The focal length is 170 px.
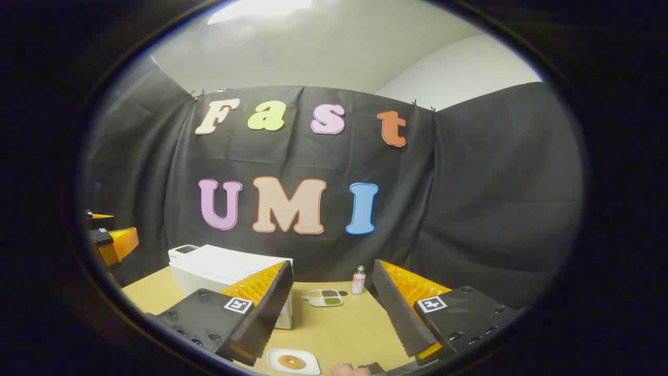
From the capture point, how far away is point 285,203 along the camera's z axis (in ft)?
2.660

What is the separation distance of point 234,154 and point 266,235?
52.1cm

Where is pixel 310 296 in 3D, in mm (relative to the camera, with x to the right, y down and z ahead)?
(-117, 565, 647)

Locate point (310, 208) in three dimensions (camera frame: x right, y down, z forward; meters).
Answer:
(-0.121, 0.098, 0.832)

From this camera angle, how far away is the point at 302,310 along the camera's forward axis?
53.9 centimetres

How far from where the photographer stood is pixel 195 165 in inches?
28.38

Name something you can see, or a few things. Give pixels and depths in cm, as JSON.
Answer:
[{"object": "small bottle", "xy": [358, 280], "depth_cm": 71.2}, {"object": "white divided dish", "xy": [324, 297], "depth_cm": 65.1}, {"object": "microwave oven", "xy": [224, 269], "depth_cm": 44.1}]

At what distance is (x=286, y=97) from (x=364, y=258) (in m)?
1.179

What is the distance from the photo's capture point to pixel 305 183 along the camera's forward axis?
83.1 cm

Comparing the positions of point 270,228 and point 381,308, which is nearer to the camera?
point 381,308

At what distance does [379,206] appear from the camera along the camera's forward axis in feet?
2.983

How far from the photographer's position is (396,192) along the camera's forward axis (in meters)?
0.926

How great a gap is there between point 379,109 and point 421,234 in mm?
937

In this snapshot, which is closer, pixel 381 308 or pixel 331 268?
pixel 381 308

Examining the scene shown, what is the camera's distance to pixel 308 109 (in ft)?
2.805

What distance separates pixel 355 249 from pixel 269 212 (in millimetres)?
520

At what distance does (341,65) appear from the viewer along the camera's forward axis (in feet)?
4.943

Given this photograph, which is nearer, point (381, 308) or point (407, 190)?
point (381, 308)
